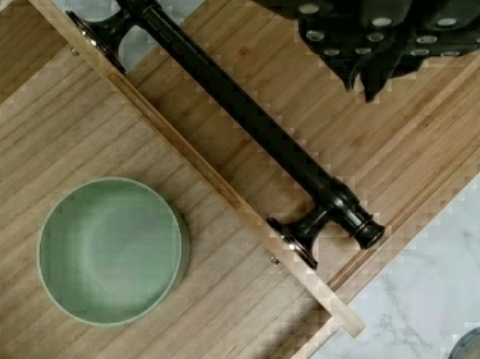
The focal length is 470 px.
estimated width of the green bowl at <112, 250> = 11cm
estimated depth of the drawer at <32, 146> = 43cm
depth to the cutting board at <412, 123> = 43cm
